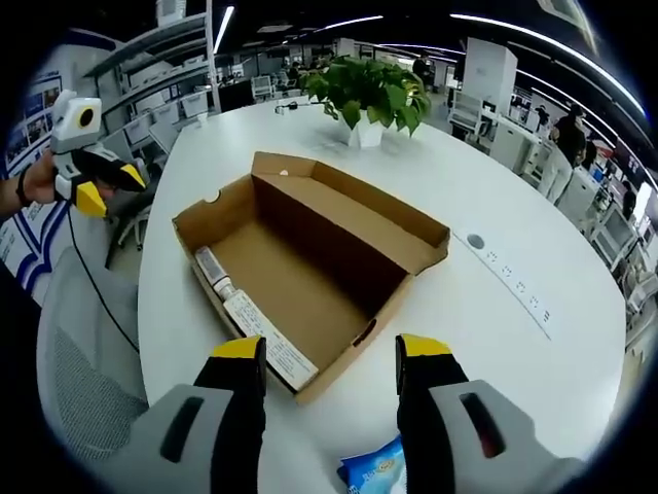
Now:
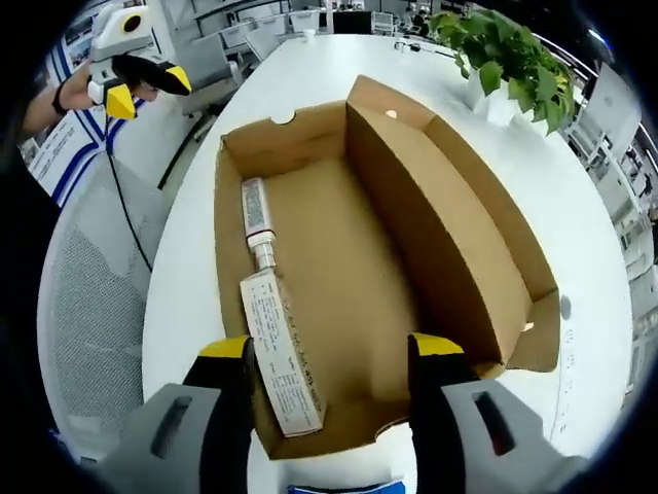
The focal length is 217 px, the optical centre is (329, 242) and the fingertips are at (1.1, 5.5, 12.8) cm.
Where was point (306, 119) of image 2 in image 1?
[228, 194]
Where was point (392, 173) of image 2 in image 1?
[299, 214]
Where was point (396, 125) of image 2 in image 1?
[290, 179]
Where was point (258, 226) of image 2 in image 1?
[218, 276]
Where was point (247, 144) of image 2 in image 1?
[193, 221]
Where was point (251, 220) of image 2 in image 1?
[211, 274]
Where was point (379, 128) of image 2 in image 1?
[280, 185]
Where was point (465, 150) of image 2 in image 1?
[346, 179]
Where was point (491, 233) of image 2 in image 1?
[388, 225]
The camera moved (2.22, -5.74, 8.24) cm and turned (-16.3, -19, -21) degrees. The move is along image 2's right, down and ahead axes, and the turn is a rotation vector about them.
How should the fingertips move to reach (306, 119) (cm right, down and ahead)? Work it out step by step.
Same point in image 1: (228, 194)
Lens distortion: too large to triangulate
Estimated depth ≈ 21.8 cm
Right of the camera ≈ -2.6 cm
Down from the camera ≈ -14.0 cm
Offset = (right, down, depth) - fingertips = (-2.6, -14.0, 21.8) - (1.1, 5.5, 12.8) = (-3.7, -19.5, 9.0) cm
Between the fingers? no
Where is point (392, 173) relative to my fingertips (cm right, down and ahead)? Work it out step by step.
Same point in image 1: (299, 214)
Lens distortion: too large to triangulate
Estimated depth ≈ 18.0 cm
Right of the camera ≈ 5.5 cm
Down from the camera ≈ -6.2 cm
Offset = (right, down, depth) - fingertips = (5.5, -6.2, 18.0) - (1.1, 5.5, 12.8) = (4.4, -11.7, 5.2) cm
Between the fingers? no
